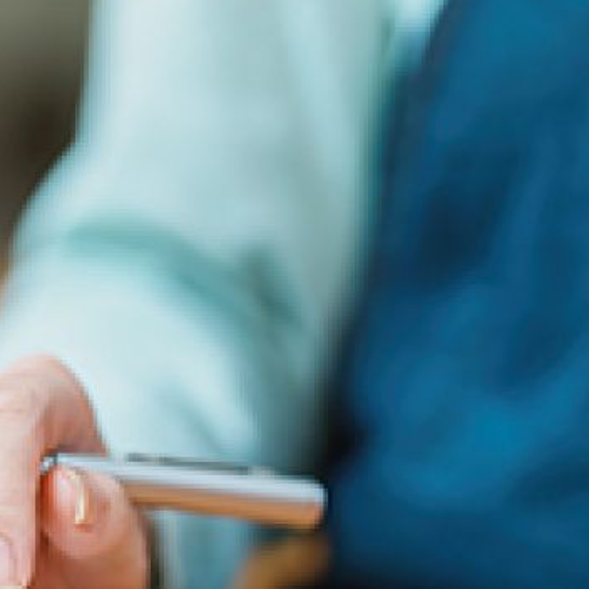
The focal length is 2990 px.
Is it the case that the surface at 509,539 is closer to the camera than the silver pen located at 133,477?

no

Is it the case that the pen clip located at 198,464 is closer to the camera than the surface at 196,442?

yes

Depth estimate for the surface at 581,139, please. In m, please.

around 1.003 meters

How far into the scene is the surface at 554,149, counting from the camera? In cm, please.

around 100.6 centimeters

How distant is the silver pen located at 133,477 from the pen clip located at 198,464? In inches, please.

around 1.1 inches

